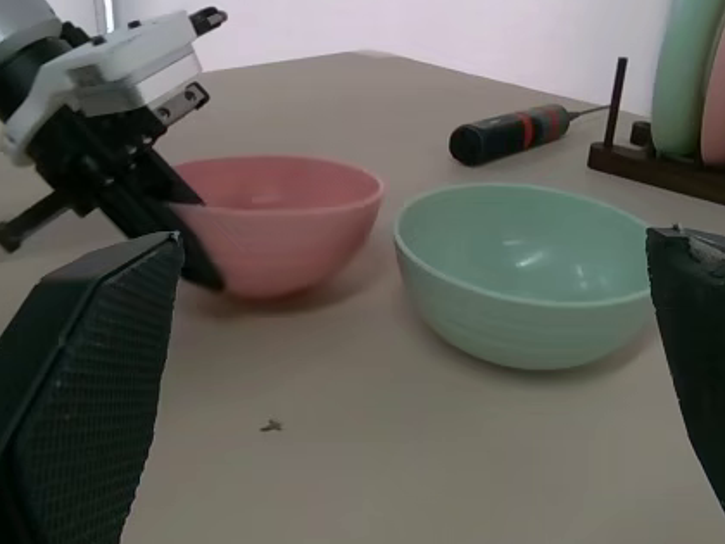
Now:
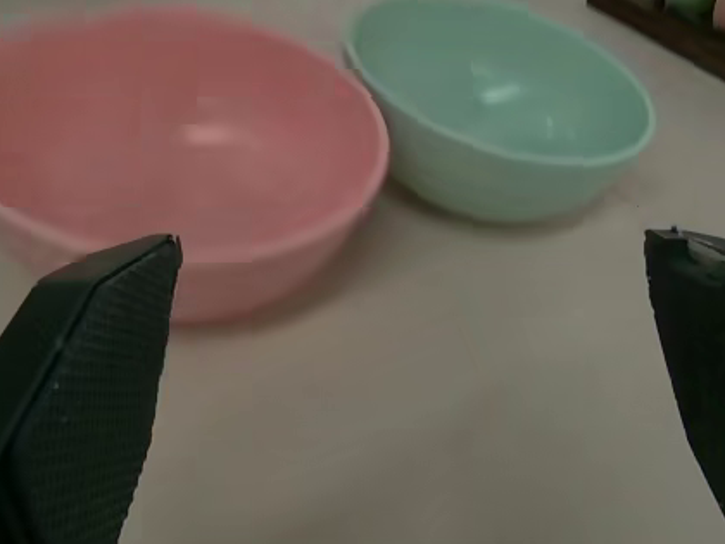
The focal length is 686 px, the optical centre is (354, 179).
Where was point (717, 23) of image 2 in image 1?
[706, 159]
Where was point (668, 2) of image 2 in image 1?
[659, 151]
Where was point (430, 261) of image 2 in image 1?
[511, 412]
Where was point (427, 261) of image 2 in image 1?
[508, 412]
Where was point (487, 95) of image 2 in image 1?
[523, 261]
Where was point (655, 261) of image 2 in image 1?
on the gripper
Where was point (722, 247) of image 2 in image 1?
on the gripper
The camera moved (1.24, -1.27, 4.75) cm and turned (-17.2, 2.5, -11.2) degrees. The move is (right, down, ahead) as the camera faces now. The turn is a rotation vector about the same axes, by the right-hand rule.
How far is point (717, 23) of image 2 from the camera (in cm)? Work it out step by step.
Match in image 1: (706, 159)
Lens distortion: small
Without the rotation = (706, 159) rotated by (17.2, -2.5, 11.2) degrees = (700, 18)
Disparity in x = 700 - 717 = -17 px
Pixels from centre = 700 - 354 = 346 px
Depth = (focal length * move right - pixels from centre * move ahead) / disparity = (686 * 1.24 - 346 * 4.75) / (-17) = (850.64 - 1643.5) / (-17) = -792.86 / (-17) = 46.6 cm
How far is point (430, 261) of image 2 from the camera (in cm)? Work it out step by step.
Match in image 1: (511, 412)
Lens distortion: small
Without the rotation = (511, 412) rotated by (17.2, -2.5, 11.2) degrees = (446, 219)
Disparity in y = 219 - 261 = -42 px
Pixels from centre = 219 - 179 = 40 px
Depth = (focal length * move down - pixels from centre * move ahead) / disparity = (686 * (-1.27) - 40 * 4.75) / (-42) = (-871.22 - 190) / (-42) = -1061.22 / (-42) = 25.3 cm
